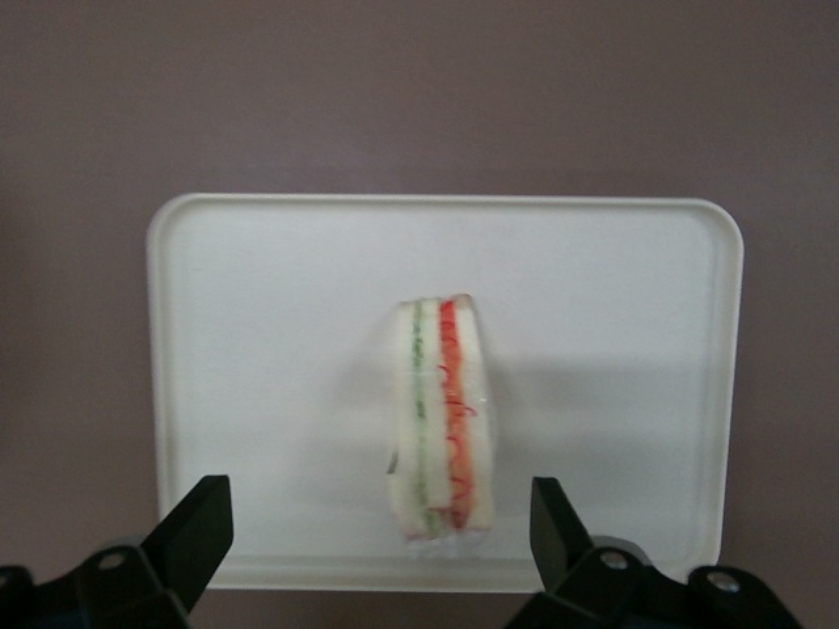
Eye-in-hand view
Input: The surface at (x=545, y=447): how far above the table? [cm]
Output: 0.0 centimeters
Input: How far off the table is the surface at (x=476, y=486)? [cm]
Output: 6.5 centimeters
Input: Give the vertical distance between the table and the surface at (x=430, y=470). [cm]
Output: 6.5 centimeters
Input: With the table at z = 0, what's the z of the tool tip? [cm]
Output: 17.5 centimeters
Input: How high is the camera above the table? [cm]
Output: 33.2 centimeters
